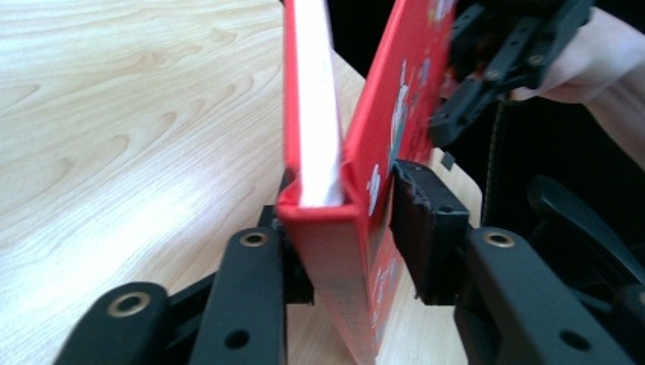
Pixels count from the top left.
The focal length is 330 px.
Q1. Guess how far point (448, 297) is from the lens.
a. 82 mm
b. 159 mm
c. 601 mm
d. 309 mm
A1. a

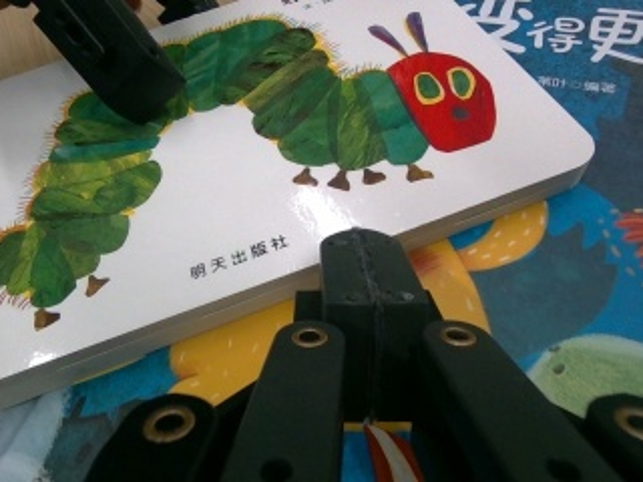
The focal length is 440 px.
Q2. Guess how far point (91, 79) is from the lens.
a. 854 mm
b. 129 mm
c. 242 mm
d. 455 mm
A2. b

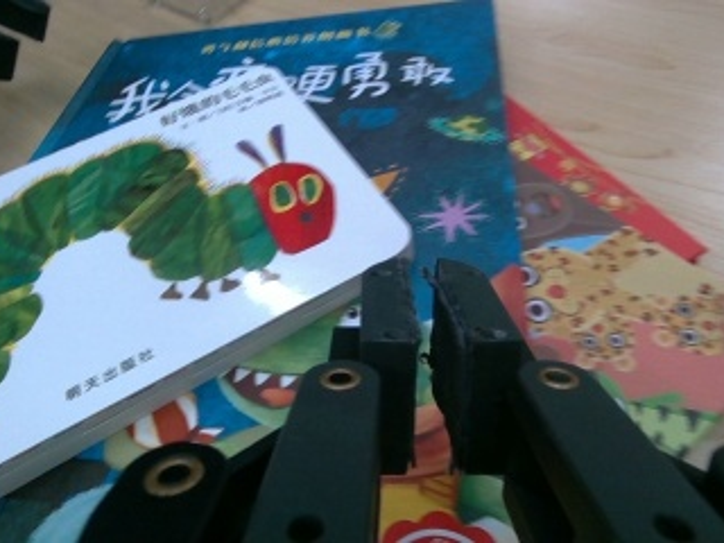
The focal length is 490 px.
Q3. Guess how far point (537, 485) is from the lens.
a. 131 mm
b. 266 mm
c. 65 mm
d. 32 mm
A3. c

